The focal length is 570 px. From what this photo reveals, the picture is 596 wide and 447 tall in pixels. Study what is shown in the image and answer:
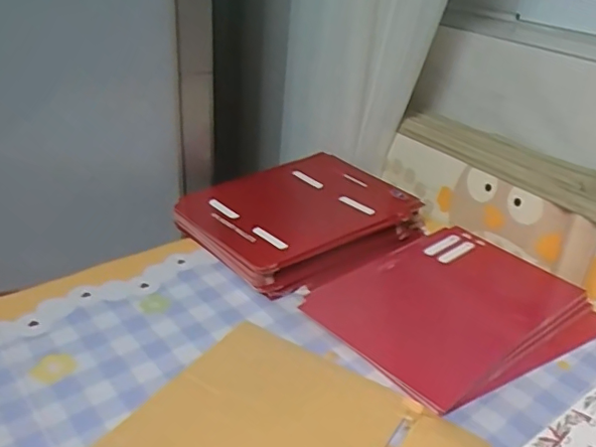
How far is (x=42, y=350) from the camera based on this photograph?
0.517m

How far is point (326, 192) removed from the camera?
759mm

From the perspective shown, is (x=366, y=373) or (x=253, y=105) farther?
(x=253, y=105)

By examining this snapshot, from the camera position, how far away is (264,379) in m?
0.502

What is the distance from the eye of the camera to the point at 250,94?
105.3cm

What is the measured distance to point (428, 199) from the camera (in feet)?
2.564

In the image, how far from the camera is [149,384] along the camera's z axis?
0.486 metres

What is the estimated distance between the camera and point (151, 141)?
0.742 metres

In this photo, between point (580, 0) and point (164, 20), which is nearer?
point (164, 20)

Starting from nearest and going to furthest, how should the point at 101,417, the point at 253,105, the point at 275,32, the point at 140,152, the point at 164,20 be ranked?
the point at 101,417, the point at 164,20, the point at 140,152, the point at 275,32, the point at 253,105

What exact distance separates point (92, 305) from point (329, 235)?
0.264 meters

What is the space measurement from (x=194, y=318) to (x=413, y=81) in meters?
0.427

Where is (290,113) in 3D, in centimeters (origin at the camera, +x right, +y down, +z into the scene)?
(-1.3, -18.5, 95.3)

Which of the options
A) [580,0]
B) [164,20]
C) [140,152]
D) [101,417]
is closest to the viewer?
[101,417]

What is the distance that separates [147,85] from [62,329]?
0.970 feet

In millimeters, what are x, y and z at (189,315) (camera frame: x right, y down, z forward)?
(-108, 92, 571)

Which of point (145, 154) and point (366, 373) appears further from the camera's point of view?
point (145, 154)

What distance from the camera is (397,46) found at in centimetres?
75.0

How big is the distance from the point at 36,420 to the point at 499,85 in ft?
2.212

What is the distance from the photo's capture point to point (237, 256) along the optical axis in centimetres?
61.9

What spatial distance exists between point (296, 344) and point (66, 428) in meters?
0.211

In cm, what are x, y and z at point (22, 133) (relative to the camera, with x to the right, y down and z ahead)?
(-24.0, -7.9, 49.7)

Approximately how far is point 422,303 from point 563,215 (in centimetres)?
18.8
